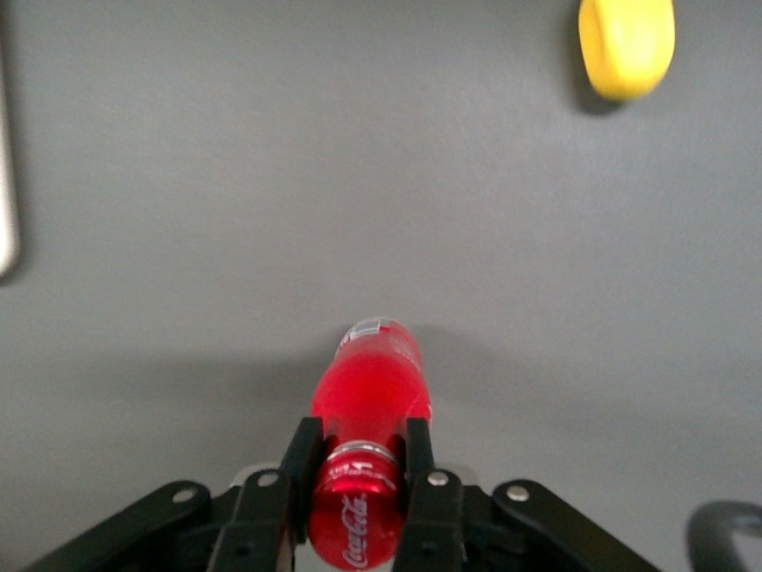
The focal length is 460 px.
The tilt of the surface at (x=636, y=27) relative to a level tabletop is 13°.
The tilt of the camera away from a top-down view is 5°.
